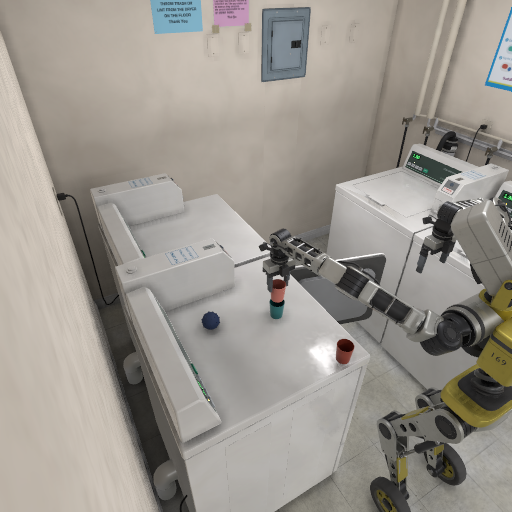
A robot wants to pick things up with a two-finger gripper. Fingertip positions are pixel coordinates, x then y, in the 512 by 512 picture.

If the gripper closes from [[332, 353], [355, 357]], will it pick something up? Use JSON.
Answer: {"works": true}

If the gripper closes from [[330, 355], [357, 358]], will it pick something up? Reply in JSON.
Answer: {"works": true}

